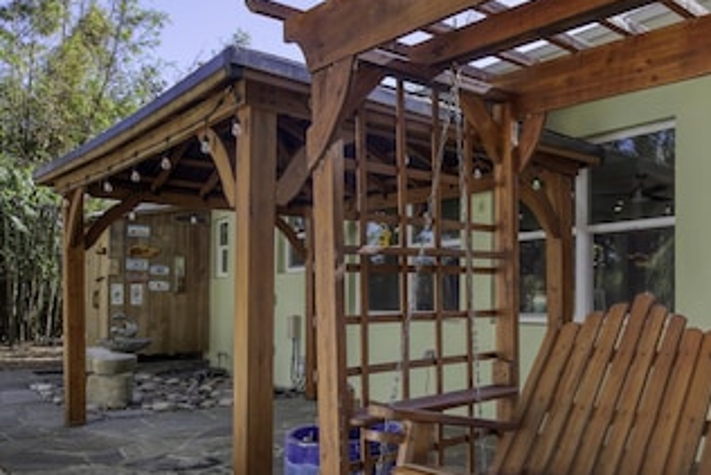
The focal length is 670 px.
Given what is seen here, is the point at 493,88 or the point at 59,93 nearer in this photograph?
the point at 493,88

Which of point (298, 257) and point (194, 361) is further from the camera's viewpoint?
point (194, 361)

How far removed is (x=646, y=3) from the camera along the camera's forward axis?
181cm

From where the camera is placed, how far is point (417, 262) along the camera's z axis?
2.82 metres

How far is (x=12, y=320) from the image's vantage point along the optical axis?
1374 centimetres

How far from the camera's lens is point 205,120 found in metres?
4.11

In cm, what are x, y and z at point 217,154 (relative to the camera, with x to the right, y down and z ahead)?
(-72, -44, 401)

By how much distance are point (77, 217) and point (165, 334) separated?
496 cm

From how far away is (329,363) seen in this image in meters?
2.37

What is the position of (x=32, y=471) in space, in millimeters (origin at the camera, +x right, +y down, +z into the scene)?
(-2167, 1641, 4969)

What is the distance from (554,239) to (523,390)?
6.66 feet

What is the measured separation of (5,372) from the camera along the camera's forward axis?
10.4 m

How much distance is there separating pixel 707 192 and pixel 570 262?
105 centimetres

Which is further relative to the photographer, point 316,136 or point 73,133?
point 73,133

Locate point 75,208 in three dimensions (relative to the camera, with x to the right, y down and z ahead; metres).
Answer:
(-2.41, -0.21, 6.64)

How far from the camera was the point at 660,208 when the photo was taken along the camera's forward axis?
15.4 ft

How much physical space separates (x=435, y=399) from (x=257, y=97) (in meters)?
1.99

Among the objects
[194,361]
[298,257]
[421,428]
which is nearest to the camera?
[421,428]

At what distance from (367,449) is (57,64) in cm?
1350

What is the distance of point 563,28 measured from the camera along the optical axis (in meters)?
2.03

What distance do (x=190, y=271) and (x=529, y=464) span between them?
9818 mm

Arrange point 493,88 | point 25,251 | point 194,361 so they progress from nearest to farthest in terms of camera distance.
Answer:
point 493,88 → point 194,361 → point 25,251

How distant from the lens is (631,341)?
2.28 m
